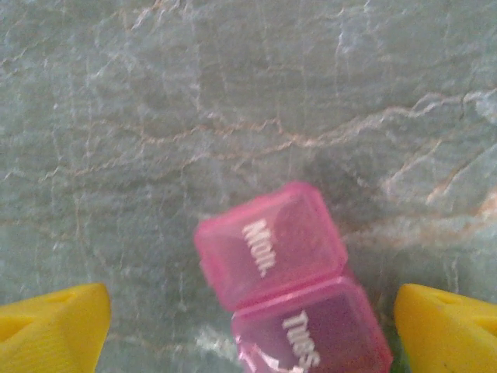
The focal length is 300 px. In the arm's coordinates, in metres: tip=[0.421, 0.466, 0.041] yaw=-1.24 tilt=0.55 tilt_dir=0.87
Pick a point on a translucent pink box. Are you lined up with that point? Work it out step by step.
Translucent pink box: at (275, 245)
Spot straight below the gripper: (252, 298)
Gap right in the picture ≈ 0.008 m
Gap up in the picture ≈ 0.017 m
Picture right, in the arm's axes = (cos(yaw), sin(yaw)) = (cos(-1.24), sin(-1.24)) = (0.325, -0.946)
Picture up, in the arm's axes = (-sin(yaw), cos(yaw)) = (0.946, 0.325)
Move = gap right * picture right + gap up * picture up = 0.008 * (0.325, -0.946) + 0.017 * (0.946, 0.325) = (0.019, -0.002) m
New position = tip + move = (0.421, 0.466) + (0.019, -0.002) = (0.440, 0.464) m
Length of the move = sqrt(0.019^2 + (-0.002)^2) = 0.019 m
Lined up (within 0.02 m)? 0.019 < 0.02, so yes
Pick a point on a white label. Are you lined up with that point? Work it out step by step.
White label: at (256, 232)
Spot straight below the gripper: (252, 298)
Gap right in the picture ≈ 0.003 m
Gap up in the picture ≈ 0.020 m
Picture right, in the arm's axes = (cos(yaw), sin(yaw)) = (cos(-1.24), sin(-1.24)) = (0.325, -0.946)
Picture up, in the arm's axes = (-sin(yaw), cos(yaw)) = (0.946, 0.325)
Move = gap right * picture right + gap up * picture up = 0.003 * (0.325, -0.946) + 0.020 * (0.946, 0.325) = (0.020, 0.004) m
New position = tip + move = (0.421, 0.466) + (0.020, 0.004) = (0.441, 0.470) m
Length of the move = sqrt(0.020^2 + 0.004^2) = 0.02040 m
Lined up (within 0.02 m)? 0.02040 >= 0.02, so no
